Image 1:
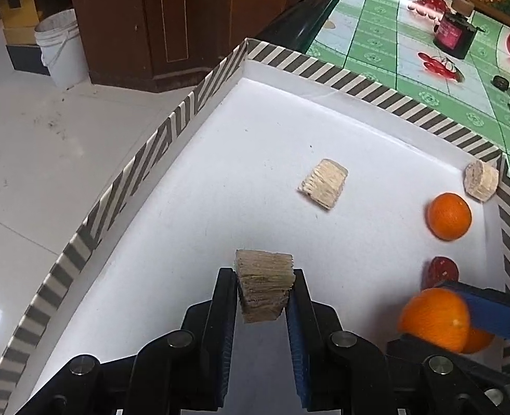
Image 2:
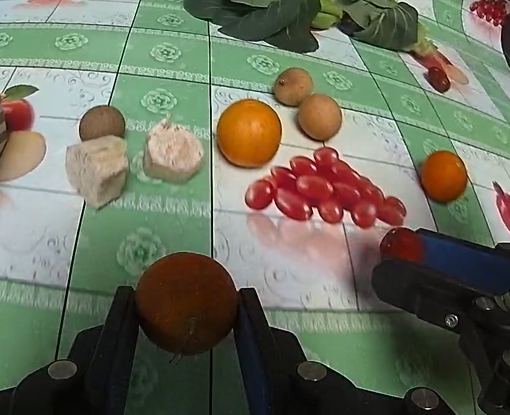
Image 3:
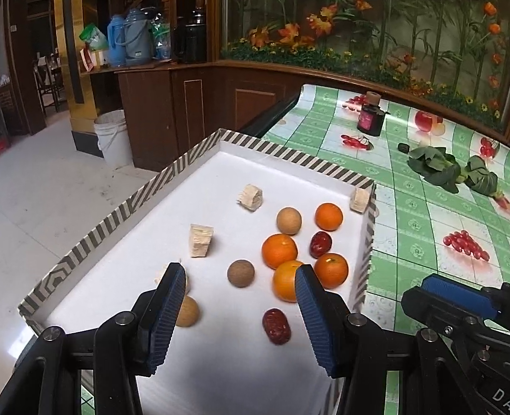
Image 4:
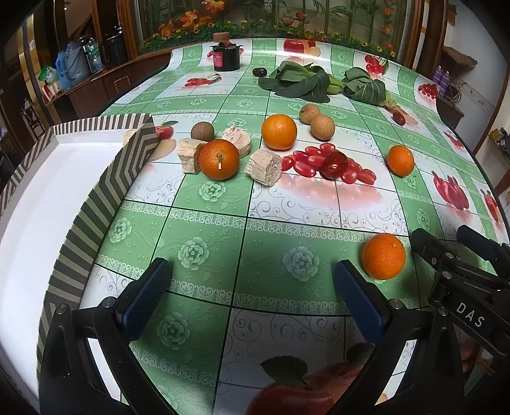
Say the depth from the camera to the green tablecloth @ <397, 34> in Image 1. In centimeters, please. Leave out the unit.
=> 37.9
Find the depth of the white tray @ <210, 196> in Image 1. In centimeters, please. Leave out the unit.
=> 17.7
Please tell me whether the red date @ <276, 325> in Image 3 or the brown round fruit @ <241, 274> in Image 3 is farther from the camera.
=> brown round fruit
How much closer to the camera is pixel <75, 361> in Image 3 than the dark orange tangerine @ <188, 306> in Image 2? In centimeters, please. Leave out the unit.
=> 4.4
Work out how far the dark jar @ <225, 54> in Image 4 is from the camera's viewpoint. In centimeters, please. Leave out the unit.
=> 30.4
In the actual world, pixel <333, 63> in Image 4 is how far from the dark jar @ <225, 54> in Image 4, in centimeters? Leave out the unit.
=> 25.8
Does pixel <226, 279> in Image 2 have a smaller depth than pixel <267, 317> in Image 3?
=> yes
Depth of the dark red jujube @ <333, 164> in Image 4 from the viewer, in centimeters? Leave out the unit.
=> 14.6
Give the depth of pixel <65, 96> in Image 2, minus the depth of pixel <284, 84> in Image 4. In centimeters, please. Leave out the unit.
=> -6.4
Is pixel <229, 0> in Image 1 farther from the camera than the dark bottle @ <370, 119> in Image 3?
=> yes
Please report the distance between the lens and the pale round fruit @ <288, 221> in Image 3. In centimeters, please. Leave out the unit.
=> 25.1
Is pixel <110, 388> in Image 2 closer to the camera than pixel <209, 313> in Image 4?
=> yes
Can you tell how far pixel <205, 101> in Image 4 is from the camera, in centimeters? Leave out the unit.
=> 24.0
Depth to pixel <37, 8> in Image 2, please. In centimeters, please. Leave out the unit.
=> 24.4
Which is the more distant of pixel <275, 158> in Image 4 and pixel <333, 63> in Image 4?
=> pixel <333, 63> in Image 4
